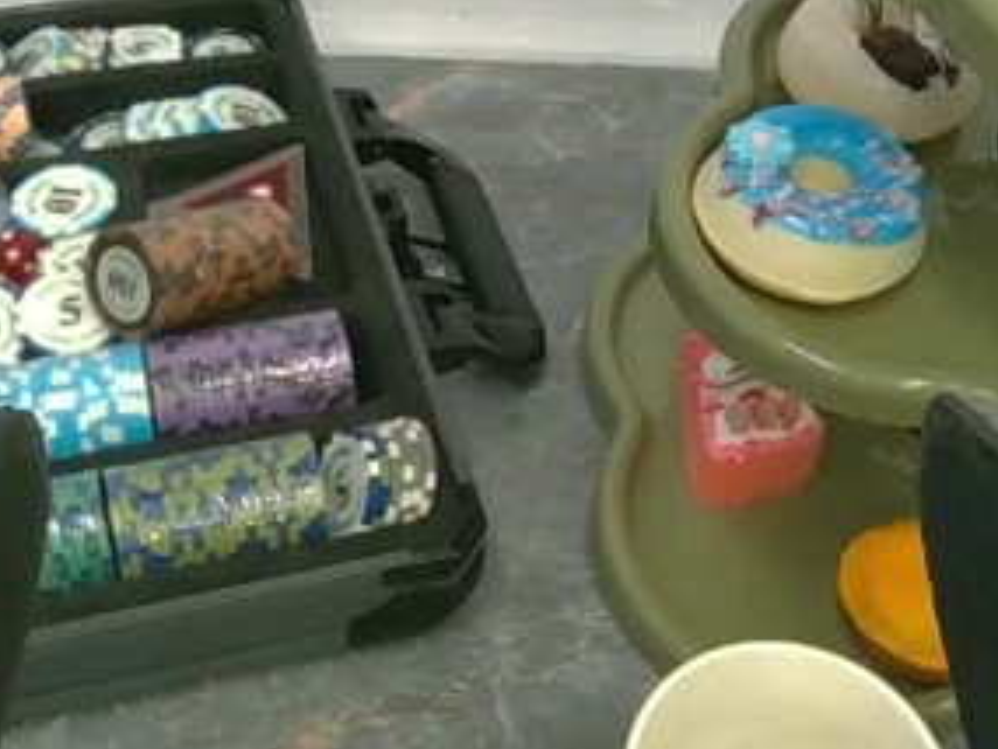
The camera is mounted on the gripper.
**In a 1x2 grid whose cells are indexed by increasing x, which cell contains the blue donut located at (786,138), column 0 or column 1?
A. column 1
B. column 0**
A. column 1

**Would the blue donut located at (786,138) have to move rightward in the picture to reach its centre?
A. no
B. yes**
A. no

